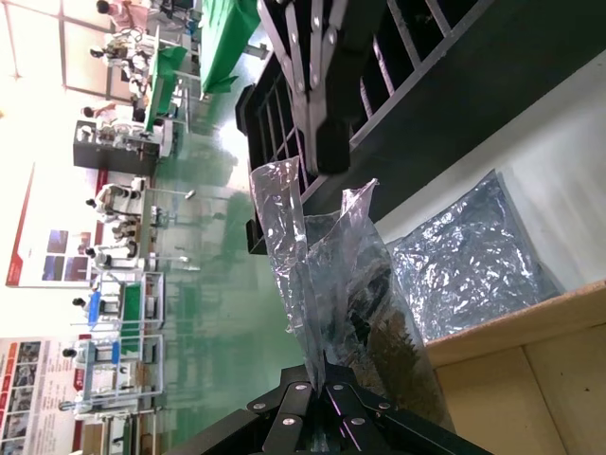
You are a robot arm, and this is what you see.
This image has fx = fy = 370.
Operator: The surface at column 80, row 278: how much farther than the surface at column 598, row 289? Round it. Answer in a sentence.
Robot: Measured from the camera, the surface at column 80, row 278 sits behind the surface at column 598, row 289 by 6.8 m.
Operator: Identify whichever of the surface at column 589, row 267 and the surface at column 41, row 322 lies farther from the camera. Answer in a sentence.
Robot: From the camera's viewpoint, the farther of the surface at column 589, row 267 and the surface at column 41, row 322 is the surface at column 41, row 322.
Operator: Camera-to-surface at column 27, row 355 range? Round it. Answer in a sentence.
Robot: In this image, the depth of the surface at column 27, row 355 is roughly 6.3 m.
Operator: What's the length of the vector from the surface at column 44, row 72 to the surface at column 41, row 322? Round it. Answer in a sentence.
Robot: A string stretched from the surface at column 44, row 72 to the surface at column 41, row 322 would measure 4.6 m.
